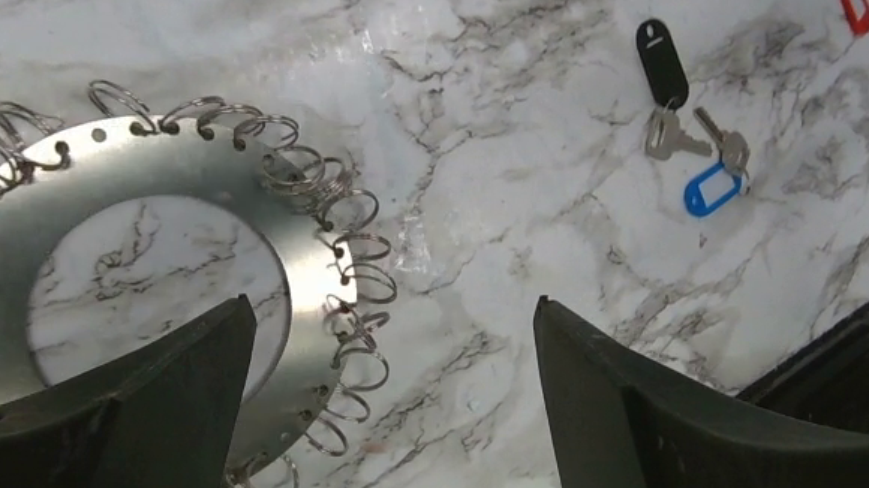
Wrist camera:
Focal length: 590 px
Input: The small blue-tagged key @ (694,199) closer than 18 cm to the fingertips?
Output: no
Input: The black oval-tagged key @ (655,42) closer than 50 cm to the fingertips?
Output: yes
